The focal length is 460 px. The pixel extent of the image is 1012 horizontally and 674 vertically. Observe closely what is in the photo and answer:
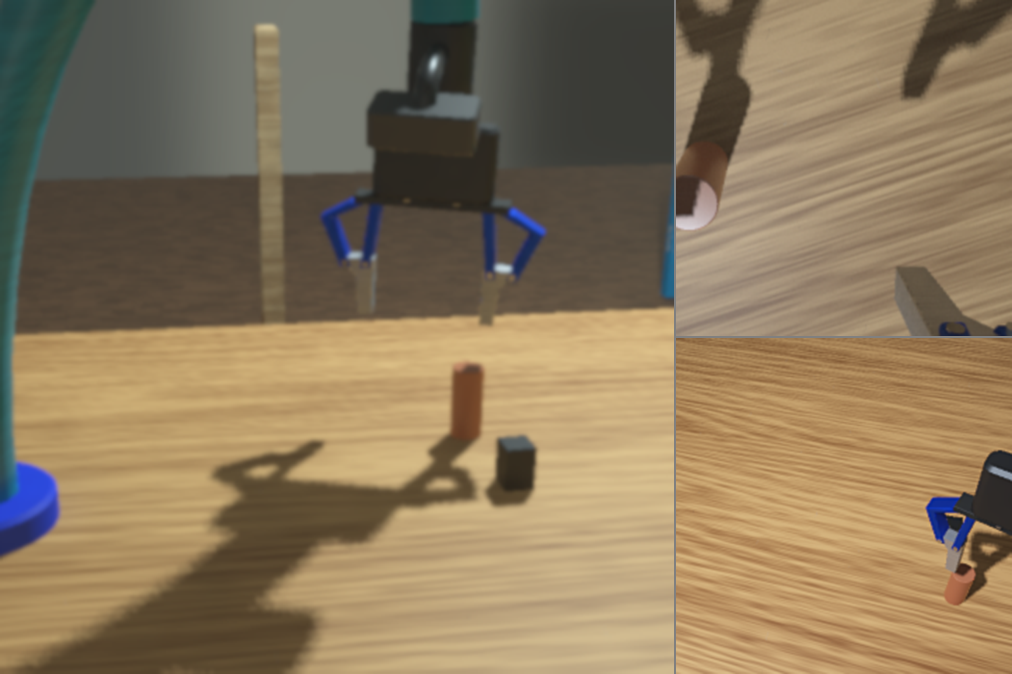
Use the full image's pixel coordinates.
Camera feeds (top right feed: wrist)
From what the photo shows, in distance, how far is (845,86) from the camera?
0.220m

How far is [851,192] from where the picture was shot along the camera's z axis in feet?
0.779

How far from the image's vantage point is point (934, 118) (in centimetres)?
23.3

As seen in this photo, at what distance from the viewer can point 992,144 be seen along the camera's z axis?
0.796 ft

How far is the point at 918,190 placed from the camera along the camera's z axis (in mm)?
243

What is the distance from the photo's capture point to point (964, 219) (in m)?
0.253

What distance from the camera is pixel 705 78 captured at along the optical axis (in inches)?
8.13

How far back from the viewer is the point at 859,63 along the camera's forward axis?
0.218 meters

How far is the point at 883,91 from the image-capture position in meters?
0.224
